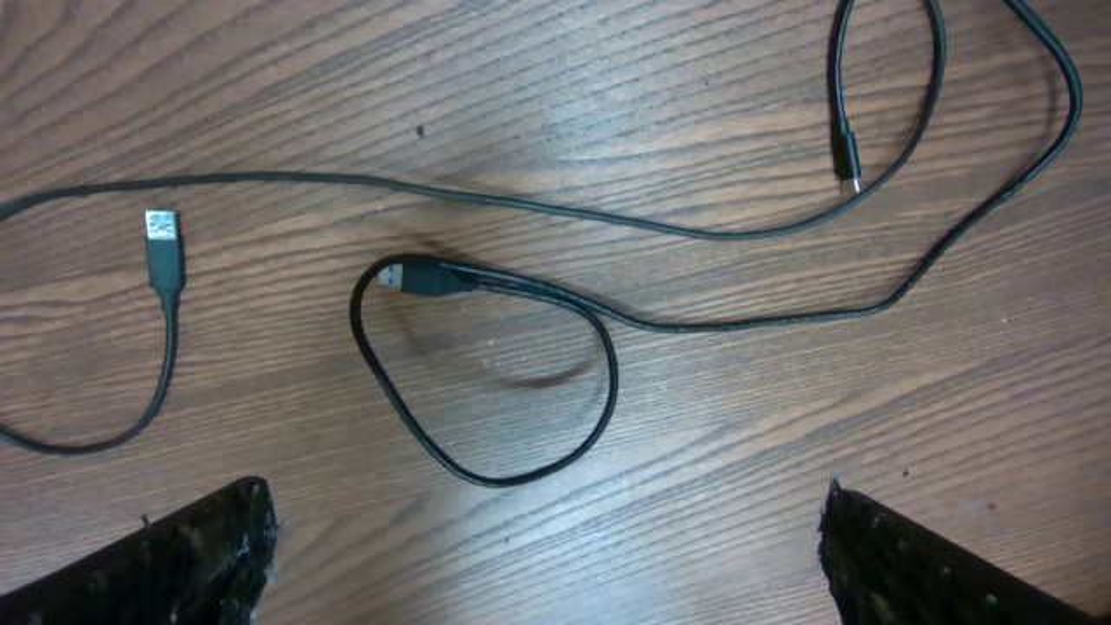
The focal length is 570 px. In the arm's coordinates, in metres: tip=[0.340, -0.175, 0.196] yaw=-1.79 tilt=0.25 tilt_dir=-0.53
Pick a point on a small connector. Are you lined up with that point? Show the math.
Small connector: pixel (164, 242)
Where the gripper would land: (526, 293)
Gap right in the picture ~ -0.173 m
Gap up in the picture ~ 0.027 m
Picture right, in the arm's axes = (cos(yaw), sin(yaw)) = (cos(-1.79), sin(-1.79)) = (-0.217, -0.976)
Picture up, in the arm's axes = (-sin(yaw), cos(yaw)) = (0.976, -0.217)
Move = gap right * picture right + gap up * picture up = -0.173 * (-0.217, -0.976) + 0.027 * (0.976, -0.217) = (0.064, 0.163) m
New position = tip + move = (0.340, -0.175) + (0.064, 0.163) = (0.404, -0.012) m
Length of the move = sqrt(0.064**2 + 0.163**2) = 0.175 m
Lined up (within 0.02 m)? 0.175 >= 0.02, so no
